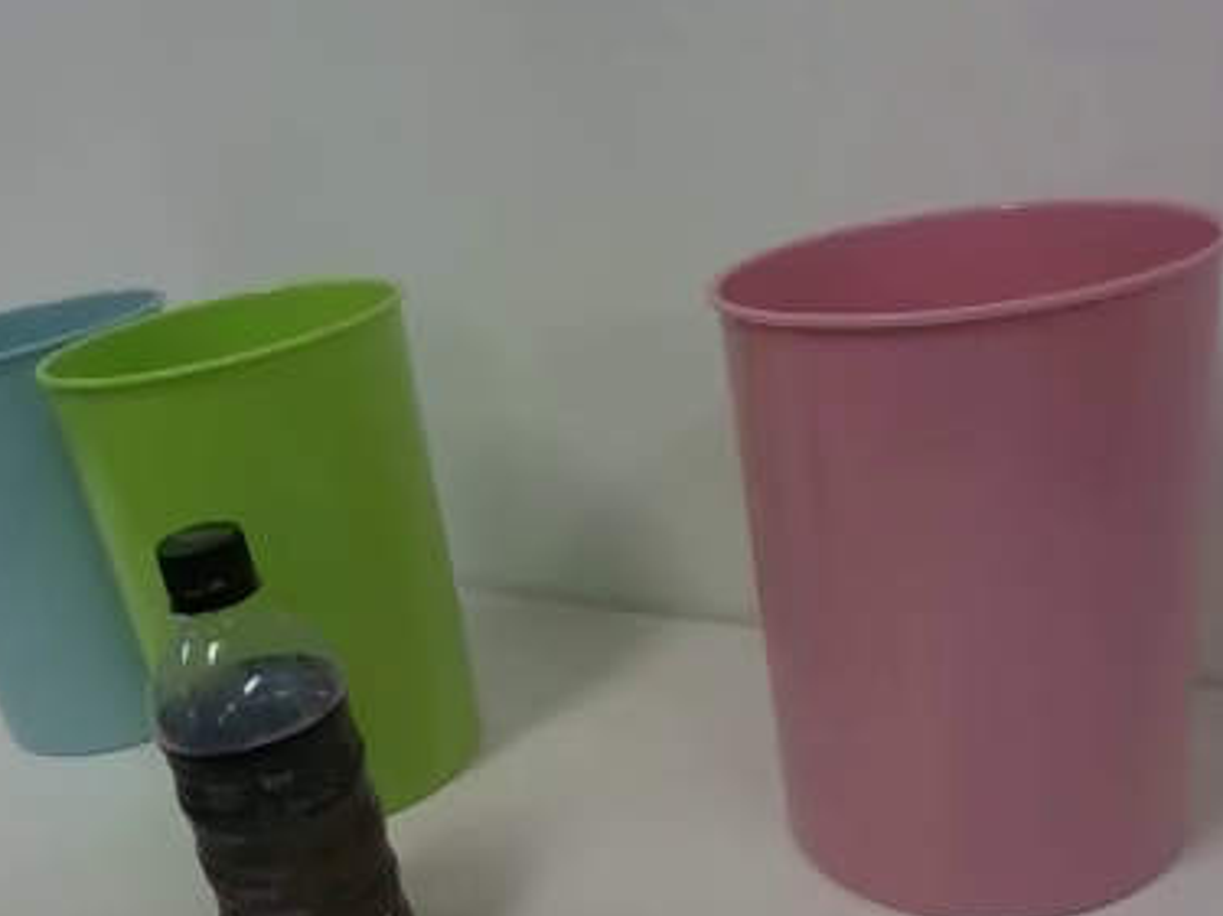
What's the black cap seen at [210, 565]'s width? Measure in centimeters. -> 2.9
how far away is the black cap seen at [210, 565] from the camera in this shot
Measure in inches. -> 16.3
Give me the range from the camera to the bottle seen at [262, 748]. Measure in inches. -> 16.7
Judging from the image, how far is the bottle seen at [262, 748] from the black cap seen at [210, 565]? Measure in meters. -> 0.063
